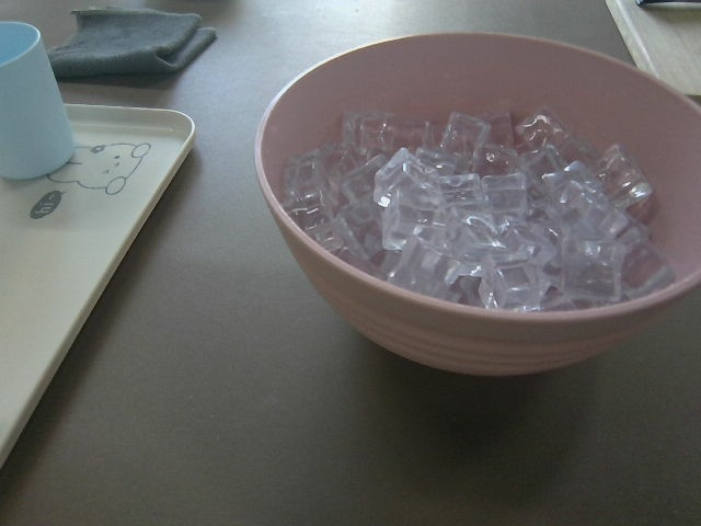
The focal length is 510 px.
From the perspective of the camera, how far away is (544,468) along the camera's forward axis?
23.1 centimetres

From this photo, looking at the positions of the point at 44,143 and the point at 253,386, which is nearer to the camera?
the point at 253,386

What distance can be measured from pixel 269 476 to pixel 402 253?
11.6 centimetres

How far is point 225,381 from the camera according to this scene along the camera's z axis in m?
0.261

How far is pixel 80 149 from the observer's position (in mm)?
400

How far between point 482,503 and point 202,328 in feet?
0.553

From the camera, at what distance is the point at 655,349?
0.275 m

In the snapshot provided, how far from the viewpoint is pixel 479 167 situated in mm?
288

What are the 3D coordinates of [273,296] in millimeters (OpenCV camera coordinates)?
(-46, 18, 300)

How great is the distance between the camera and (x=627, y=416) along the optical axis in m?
0.248

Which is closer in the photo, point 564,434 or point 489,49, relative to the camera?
point 564,434

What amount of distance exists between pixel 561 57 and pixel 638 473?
21.5cm

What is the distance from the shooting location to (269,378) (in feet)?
0.862

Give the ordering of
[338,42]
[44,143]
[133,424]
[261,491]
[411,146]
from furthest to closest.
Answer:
1. [338,42]
2. [44,143]
3. [411,146]
4. [133,424]
5. [261,491]

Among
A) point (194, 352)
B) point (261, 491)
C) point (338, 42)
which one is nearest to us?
point (261, 491)

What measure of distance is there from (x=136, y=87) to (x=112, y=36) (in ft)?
0.300

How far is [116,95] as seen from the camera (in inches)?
18.20

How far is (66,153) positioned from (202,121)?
108 mm

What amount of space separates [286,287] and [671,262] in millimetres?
197

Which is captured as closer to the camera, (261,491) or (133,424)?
(261,491)

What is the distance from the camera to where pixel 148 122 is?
41.7cm

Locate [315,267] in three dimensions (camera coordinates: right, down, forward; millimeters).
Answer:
(-13, 1, 190)

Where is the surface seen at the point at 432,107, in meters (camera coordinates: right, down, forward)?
(0.048, -0.095, 0.305)
